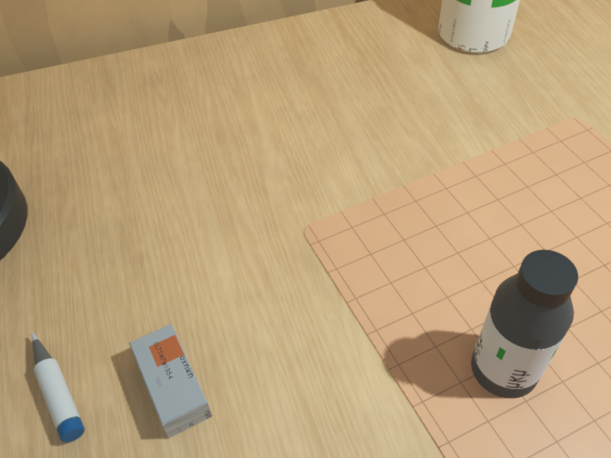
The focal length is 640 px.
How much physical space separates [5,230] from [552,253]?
0.400m

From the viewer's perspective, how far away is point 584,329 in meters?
0.455

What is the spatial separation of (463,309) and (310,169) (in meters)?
0.183

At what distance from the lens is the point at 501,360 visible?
1.292ft

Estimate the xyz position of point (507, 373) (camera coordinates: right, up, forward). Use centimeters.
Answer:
(12.6, -9.0, 40.0)

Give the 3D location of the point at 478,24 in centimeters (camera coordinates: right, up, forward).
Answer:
(16.9, 20.0, 62.5)

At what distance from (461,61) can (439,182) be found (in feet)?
0.565

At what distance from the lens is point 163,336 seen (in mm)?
437

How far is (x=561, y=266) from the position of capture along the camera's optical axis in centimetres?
35.1

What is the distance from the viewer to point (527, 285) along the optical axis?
347 millimetres

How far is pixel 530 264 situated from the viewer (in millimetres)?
353

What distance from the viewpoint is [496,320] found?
0.377m

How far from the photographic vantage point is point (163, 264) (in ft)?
1.652

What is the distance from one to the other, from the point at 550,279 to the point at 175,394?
23.9 centimetres

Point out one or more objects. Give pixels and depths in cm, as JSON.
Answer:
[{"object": "marker", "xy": [56, 393], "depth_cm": 42.1}, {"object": "box", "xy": [170, 381], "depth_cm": 41.6}, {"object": "bottle", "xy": [525, 324], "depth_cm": 36.1}]
